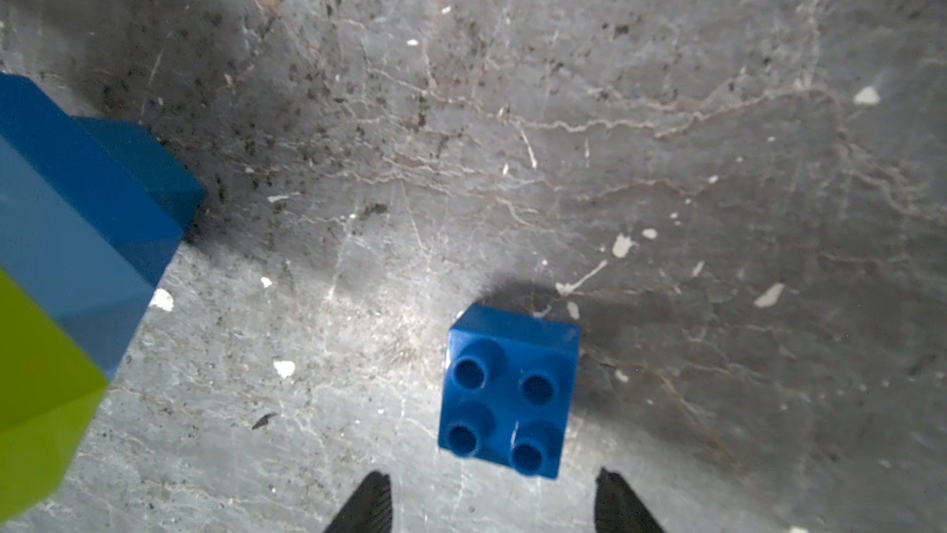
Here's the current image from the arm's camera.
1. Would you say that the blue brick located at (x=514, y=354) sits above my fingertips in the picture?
yes
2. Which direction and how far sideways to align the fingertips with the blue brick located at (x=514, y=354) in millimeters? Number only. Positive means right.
3
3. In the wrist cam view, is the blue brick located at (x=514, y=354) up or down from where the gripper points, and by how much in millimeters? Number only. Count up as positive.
24
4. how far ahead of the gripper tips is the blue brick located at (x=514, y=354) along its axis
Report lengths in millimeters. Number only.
16
